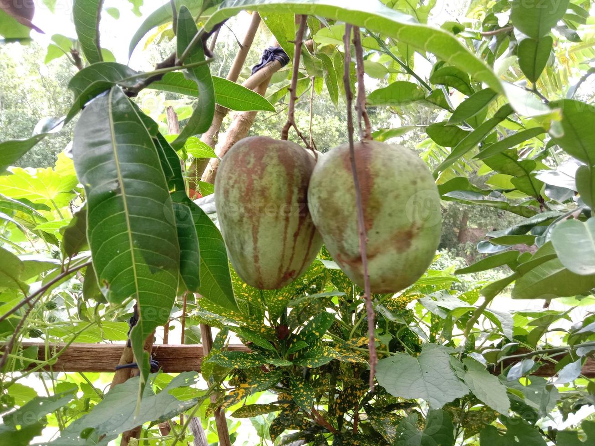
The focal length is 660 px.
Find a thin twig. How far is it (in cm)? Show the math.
Position in the image: (360, 209)
Edge pixels: (346, 24), (372, 387)
Apparent size = √((372 - 346)² + (387 - 24)²) = 364 px
Physical size ≈ 23.9 cm
Distance = focal length × physical size / apparent size = 660 × 23.9 / 364 = 43.3 cm
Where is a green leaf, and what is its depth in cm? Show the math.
Position in the image: (127, 213)
Edge pixels: (104, 96), (144, 379)
Apparent size = √((144 - 104)² + (379 - 96)²) = 286 px
Physical size ≈ 19.5 cm
Distance = focal length × physical size / apparent size = 660 × 19.5 / 286 = 45.0 cm
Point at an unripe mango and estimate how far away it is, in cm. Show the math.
Position in the image: (267, 211)
Edge pixels: (259, 136), (274, 288)
Apparent size = √((274 - 259)² + (288 - 136)²) = 153 px
Physical size ≈ 12.1 cm
Distance = focal length × physical size / apparent size = 660 × 12.1 / 153 = 52.2 cm
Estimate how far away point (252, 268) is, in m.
0.53
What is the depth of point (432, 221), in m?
0.47
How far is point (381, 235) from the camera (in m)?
0.46
